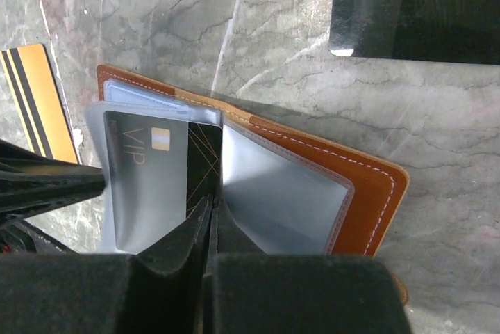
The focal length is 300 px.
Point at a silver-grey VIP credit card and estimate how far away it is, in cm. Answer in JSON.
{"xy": [163, 149], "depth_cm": 14.2}
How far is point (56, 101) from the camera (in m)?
0.208
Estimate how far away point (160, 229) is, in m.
0.161
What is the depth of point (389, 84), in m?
0.094
